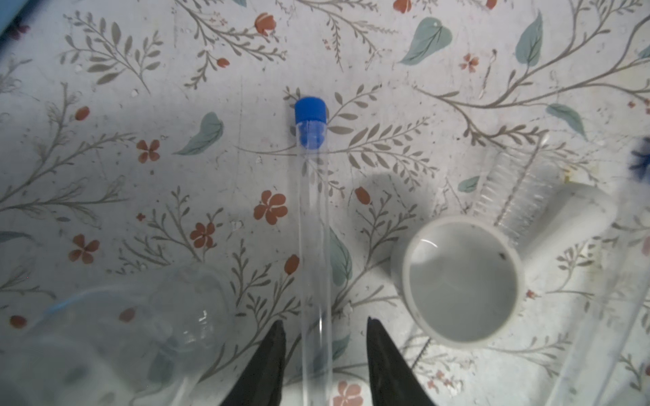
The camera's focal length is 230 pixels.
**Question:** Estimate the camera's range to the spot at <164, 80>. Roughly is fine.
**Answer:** about 5 inches

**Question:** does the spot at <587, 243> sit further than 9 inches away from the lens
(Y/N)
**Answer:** N

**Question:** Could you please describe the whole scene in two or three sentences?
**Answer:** Several pieces of what looks like labware rest on a pale surface with a botanical print. A slim clear tube with a blue cap lies near the middle, with a white cup-like vessel and a white rounded rod to its right and a clear rounded vessel at the lower left. Two dark gripper fingers reach in from the bottom edge.

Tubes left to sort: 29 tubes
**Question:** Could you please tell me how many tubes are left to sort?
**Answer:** There are 29 tubes left to sort.

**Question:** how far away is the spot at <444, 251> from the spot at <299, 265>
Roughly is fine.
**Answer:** about 3 inches

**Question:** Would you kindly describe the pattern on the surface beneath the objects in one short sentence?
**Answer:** It has a printed pattern of leafy sprigs and small reddish-brown flowers on a pale background.

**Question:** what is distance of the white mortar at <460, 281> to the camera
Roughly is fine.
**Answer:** about 4 inches

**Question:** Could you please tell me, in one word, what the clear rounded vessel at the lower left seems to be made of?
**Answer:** Glass

